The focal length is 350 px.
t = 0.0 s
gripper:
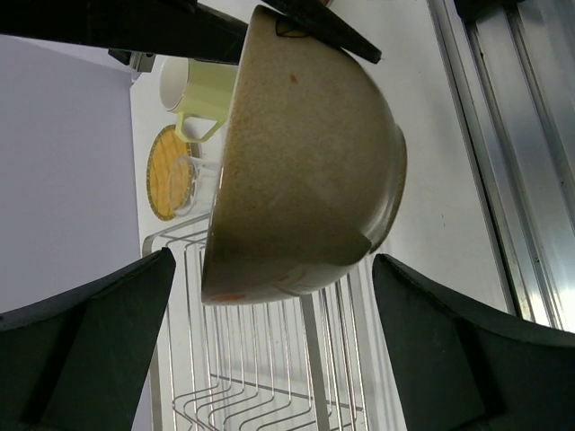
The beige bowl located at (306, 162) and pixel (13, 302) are 71.7 centimeters apart.
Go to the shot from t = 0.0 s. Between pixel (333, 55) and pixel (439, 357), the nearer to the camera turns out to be pixel (439, 357).
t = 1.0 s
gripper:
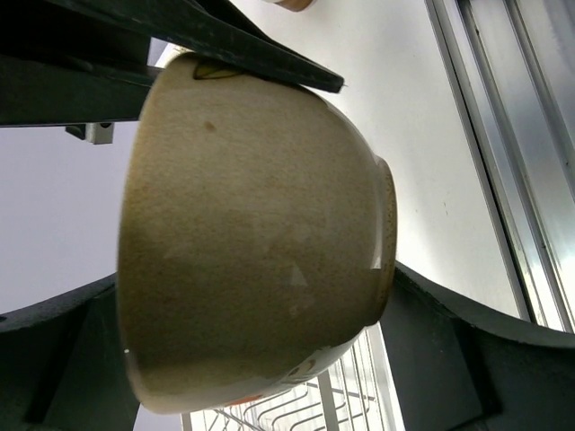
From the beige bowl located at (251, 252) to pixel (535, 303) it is 27.3 centimeters.
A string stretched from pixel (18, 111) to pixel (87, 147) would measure 79.2 centimeters.
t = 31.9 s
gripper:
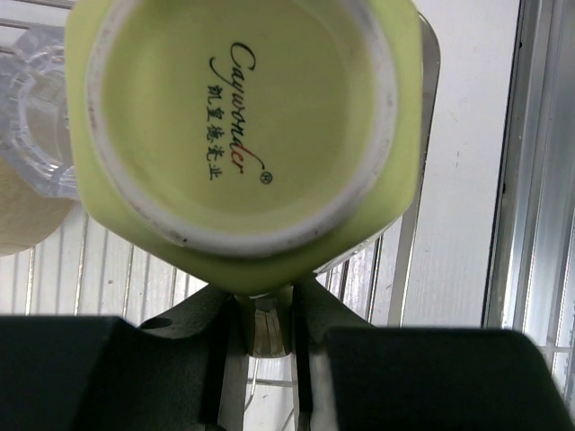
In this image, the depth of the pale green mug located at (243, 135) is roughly 7.0 centimeters.
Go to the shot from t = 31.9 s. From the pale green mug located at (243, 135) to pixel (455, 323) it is 26.4 centimeters.
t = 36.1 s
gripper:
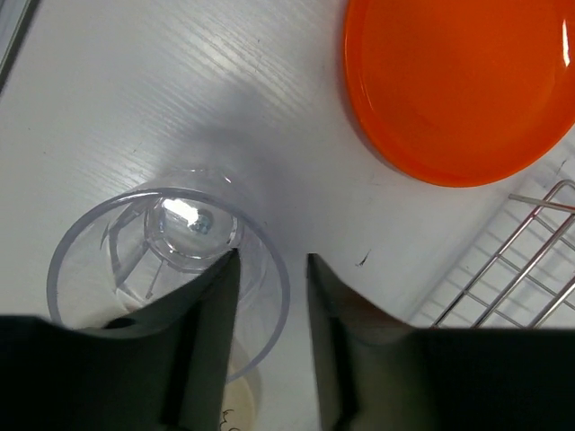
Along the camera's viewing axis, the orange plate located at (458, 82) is 19.9 centimeters out.
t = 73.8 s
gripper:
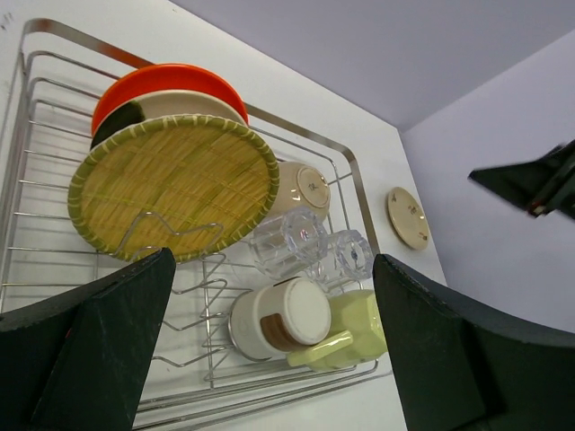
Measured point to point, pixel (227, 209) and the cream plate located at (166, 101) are 11.5 centimeters apart.
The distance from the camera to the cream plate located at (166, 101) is 29.5 centimeters.
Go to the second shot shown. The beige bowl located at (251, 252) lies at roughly 7.6 centimeters from the camera.
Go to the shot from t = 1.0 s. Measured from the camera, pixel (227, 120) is 8.1 centimeters away.
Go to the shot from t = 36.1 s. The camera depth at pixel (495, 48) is 19.5 centimeters.
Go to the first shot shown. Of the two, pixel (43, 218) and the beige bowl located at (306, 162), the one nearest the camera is the beige bowl located at (306, 162).
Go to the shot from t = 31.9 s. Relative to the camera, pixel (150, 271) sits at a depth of 25.1 centimeters.
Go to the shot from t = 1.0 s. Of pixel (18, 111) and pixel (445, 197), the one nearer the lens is pixel (18, 111).
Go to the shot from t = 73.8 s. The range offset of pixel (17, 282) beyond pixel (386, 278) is 15.7 centimeters.
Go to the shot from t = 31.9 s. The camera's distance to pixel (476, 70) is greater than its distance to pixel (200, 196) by 18.4 centimeters.
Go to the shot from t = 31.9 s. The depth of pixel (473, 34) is 25.1 centimeters.
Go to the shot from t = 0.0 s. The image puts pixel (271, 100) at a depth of 9.6 centimeters.
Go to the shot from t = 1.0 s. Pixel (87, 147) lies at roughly 76.7 centimeters from the camera.
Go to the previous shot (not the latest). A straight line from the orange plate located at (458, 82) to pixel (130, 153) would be 18.9 centimeters long.
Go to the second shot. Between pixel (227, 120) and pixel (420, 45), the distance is 30.4 centimeters.
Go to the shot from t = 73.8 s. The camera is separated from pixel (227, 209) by 35.1 centimeters.
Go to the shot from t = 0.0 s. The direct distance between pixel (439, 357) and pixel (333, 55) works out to 9.3 centimeters.
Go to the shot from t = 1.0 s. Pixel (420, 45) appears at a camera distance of 31.8 centimeters.
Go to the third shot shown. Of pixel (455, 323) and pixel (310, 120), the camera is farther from pixel (455, 323).
